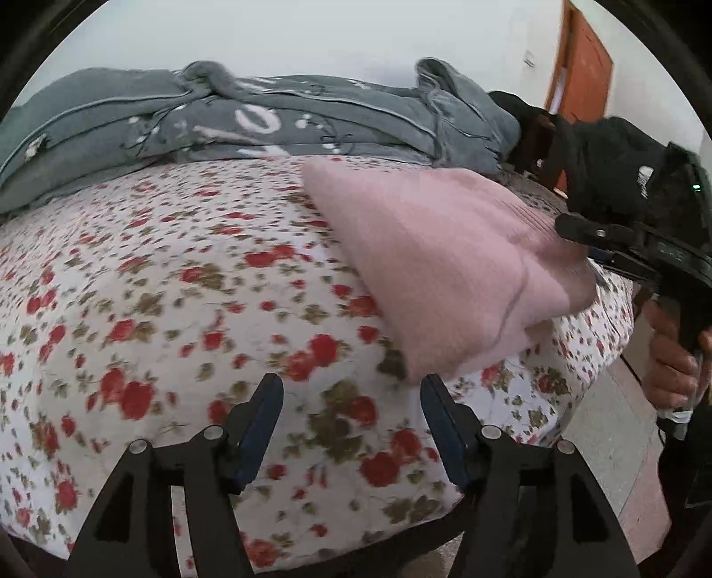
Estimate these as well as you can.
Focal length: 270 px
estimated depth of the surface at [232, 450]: 2.6 inches
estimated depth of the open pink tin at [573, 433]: no open pink tin visible
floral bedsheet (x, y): [178, 289]
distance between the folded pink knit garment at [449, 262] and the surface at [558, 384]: 7.1 inches
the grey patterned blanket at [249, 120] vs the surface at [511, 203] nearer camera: the surface at [511, 203]
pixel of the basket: basket not found
